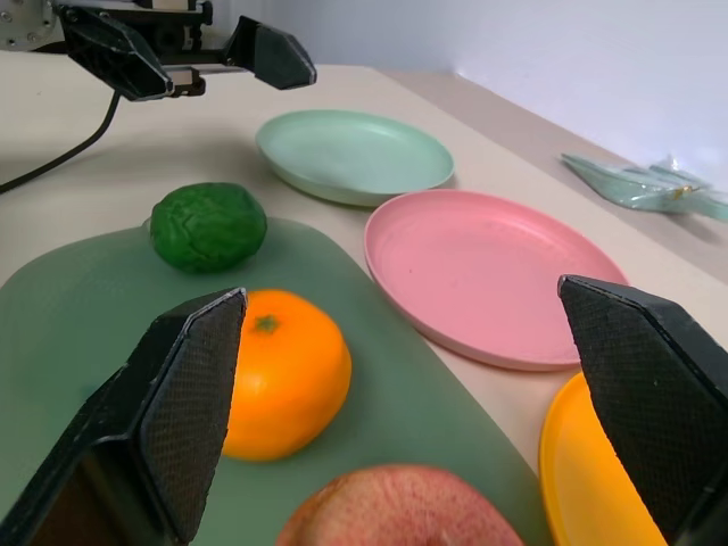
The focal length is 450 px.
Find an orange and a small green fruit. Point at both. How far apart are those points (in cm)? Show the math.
Orange: at (294, 358), depth ≈ 18.2 cm
Small green fruit: at (208, 226), depth ≈ 26.4 cm
Offset across the image ≈ 8.7 cm
Depth offset = 26.4 − 18.2 = 8.2 cm
Straight-line distance = √(offset across the image² + depth offset²) = √(8.7² + 8.2²) = 12.0 cm
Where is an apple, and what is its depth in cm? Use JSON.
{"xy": [393, 505], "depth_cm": 12.8}
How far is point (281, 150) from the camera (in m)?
0.436
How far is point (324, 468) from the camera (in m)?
0.203
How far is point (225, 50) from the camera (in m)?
0.262
